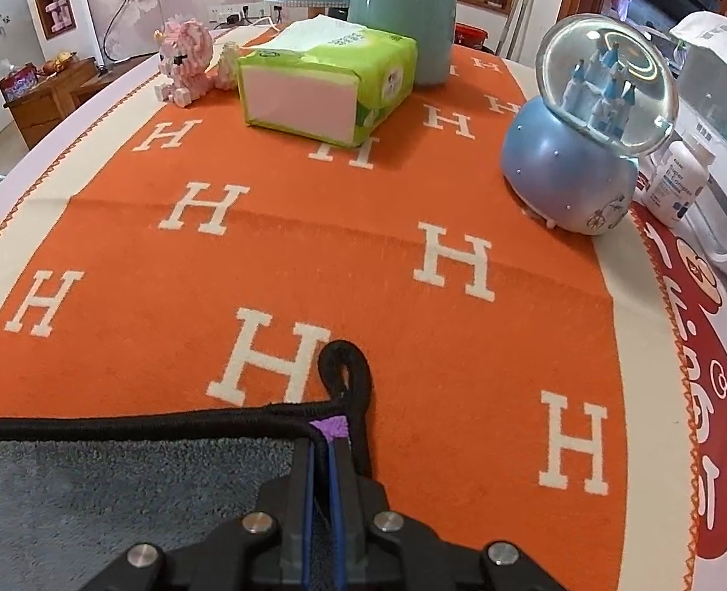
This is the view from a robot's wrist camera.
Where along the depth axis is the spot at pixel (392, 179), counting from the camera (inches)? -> ~9.3in
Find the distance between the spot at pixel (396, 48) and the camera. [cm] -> ~25.1cm
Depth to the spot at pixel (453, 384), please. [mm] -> ~156mm
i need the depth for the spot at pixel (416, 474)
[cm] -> ~13.1cm
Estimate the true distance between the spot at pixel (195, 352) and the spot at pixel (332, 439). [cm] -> ~7.8cm
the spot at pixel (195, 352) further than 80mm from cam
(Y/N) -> Y
